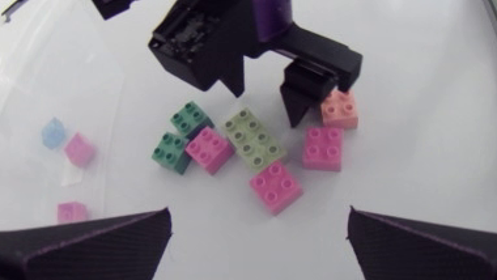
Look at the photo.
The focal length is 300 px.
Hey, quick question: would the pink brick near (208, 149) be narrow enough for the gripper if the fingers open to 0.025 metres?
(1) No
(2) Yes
(1) No
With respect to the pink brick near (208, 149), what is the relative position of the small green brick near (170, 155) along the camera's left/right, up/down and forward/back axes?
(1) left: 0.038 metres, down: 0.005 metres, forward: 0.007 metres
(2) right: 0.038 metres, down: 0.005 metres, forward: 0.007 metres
(1) left: 0.038 metres, down: 0.005 metres, forward: 0.007 metres
